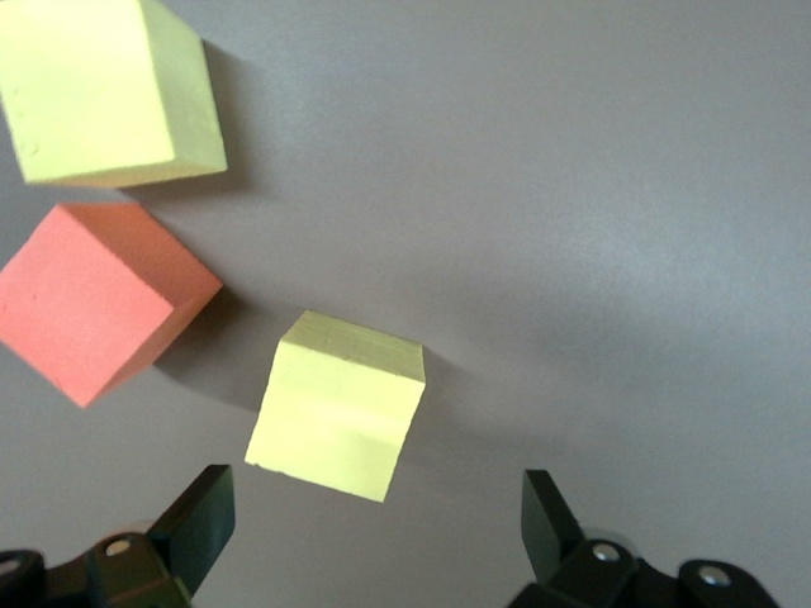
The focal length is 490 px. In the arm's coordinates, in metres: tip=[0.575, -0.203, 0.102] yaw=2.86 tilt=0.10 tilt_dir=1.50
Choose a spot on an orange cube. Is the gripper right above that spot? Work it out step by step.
Orange cube: pixel (94, 300)
Spot straight below the gripper: (383, 432)
Error right in the image ~ -0.115 m
Error up in the image ~ 0.060 m
Image right, in the arm's axes = (cos(yaw), sin(yaw)) = (cos(2.86), sin(2.86)) = (-0.961, 0.278)
Image up, in the arm's axes = (-sin(yaw), cos(yaw)) = (-0.278, -0.961)
Move = error right * image right + error up * image up = -0.115 * (-0.961, 0.278) + 0.060 * (-0.278, -0.961) = (0.094, -0.090) m
Target = tip + move = (0.575, -0.203) + (0.094, -0.090) = (0.669, -0.293) m
Length of the move = sqrt(0.094**2 + (-0.090)**2) = 0.130 m
Lined up (within 0.02 m)? 0.130 >= 0.02, so no
